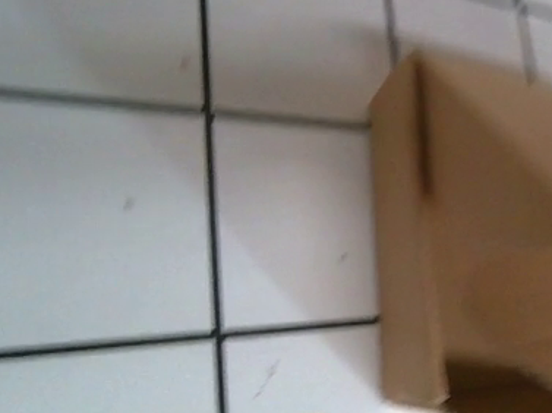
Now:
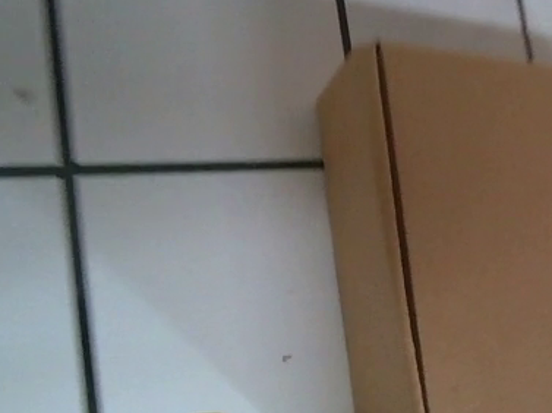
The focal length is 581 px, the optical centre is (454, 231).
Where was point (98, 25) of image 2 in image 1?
[231, 23]
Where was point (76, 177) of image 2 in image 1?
[213, 125]
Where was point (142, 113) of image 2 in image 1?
[255, 82]
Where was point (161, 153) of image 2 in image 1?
[265, 109]
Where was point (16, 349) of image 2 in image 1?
[170, 222]
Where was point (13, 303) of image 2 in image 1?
[170, 193]
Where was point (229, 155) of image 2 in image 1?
[309, 116]
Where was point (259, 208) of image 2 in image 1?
[328, 154]
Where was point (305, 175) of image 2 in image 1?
[360, 135]
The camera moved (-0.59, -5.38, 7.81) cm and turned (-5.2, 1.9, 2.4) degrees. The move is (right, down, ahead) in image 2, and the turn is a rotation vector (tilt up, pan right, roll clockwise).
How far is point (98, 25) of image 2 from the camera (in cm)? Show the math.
Same point in image 1: (231, 23)
Lens distortion: small
Without the rotation = (231, 23) rotated by (5.2, -1.9, -2.4) degrees = (190, -31)
Parallax in x = 190 - 98 = 92 px
Pixels from centre = 190 - 454 = -264 px
Depth = (focal length * move right - pixels from centre * move ahead) / parallax = (581 * (-0.59) - (-264) * 7.81) / 92 = (-342.79 - (-2061.84)) / 92 = 1719.05 / 92 = 18.7 cm
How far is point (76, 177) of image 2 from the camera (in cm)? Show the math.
Same point in image 1: (213, 125)
Lens distortion: small
Without the rotation = (213, 125) rotated by (5.2, -1.9, -2.4) degrees = (179, 79)
Parallax in x = 179 - 76 = 103 px
Pixels from centre = 179 - 454 = -275 px
Depth = (focal length * move right - pixels from centre * move ahead) / parallax = (581 * (-0.59) - (-275) * 7.81) / 103 = (-342.79 - (-2147.75)) / 103 = 1804.96 / 103 = 17.5 cm
